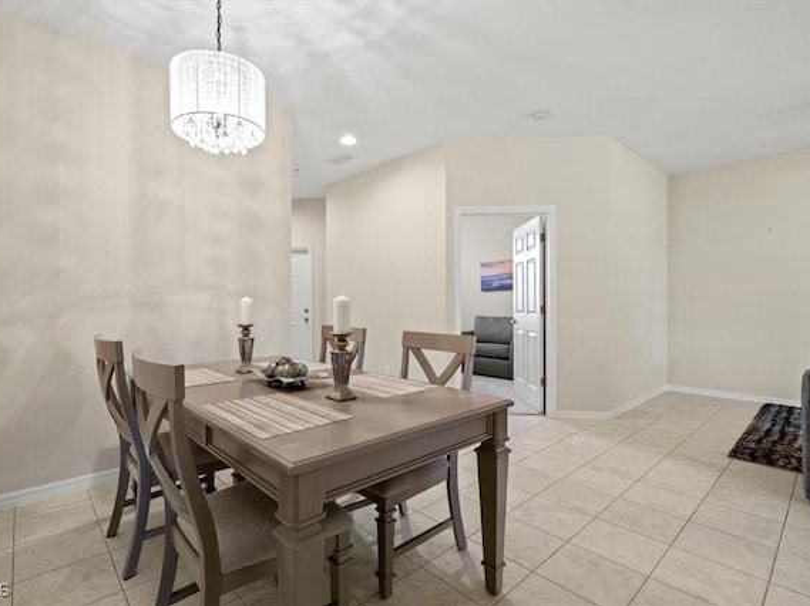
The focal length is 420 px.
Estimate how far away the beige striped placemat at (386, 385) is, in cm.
187.4
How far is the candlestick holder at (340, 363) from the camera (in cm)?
160.8
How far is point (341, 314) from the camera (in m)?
1.503
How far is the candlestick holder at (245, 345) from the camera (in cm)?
223.0
